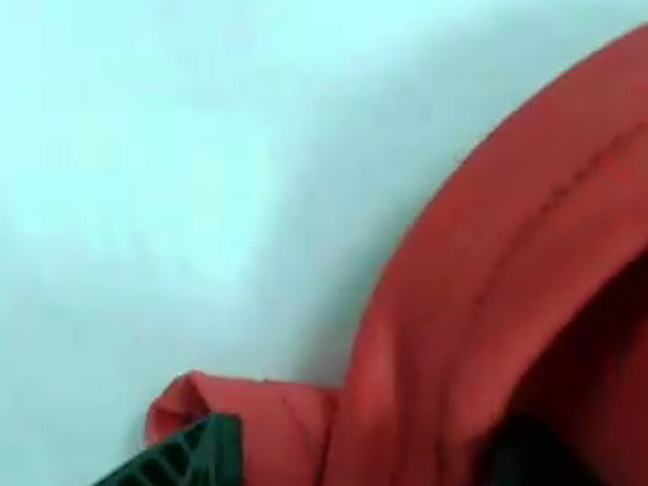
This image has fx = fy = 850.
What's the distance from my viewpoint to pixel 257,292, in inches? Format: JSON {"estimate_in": 5.5}
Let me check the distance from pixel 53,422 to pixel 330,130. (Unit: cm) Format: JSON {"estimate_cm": 7.0}
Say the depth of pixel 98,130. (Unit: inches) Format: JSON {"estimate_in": 5.5}
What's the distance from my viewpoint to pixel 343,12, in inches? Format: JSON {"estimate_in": 5.3}
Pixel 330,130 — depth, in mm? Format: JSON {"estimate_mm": 137}
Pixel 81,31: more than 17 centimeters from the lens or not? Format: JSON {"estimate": false}
